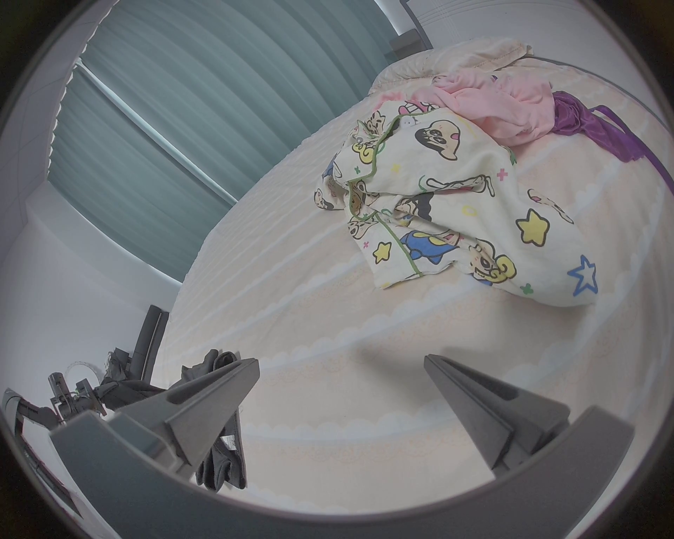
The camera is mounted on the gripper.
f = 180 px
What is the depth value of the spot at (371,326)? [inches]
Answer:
5.9 inches
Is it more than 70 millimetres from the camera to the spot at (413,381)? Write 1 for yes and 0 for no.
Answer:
1
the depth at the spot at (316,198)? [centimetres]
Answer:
27.8 centimetres
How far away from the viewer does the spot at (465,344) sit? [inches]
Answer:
4.0 inches
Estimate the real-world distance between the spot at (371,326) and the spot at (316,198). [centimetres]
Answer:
21.6 centimetres
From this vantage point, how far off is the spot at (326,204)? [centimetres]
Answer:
27.0 centimetres
